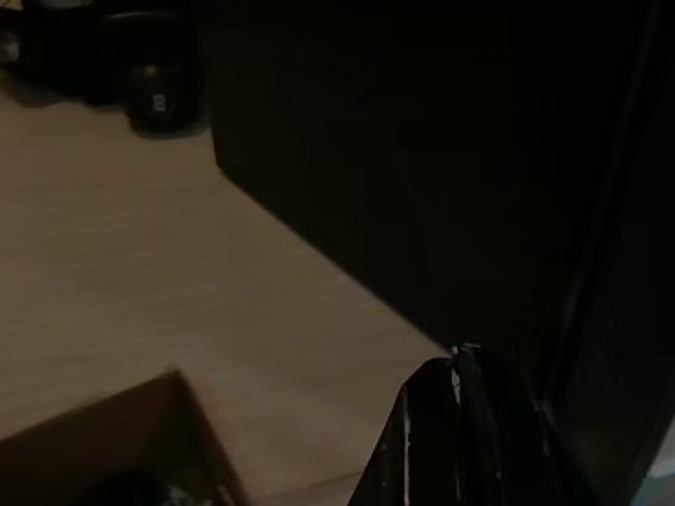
How far apart are the point at (630, 421) and the point at (407, 499) in real space, point to point?
That's roughly 79.0 cm.
In this picture, how far from the camera is the point at (407, 499)?
Close to 7.5 cm.
Give me the range from the camera to the point at (108, 474).
84.7 cm.
Who is nearer to the camera, the point at (630, 421) or the point at (642, 176)?
That's the point at (642, 176).
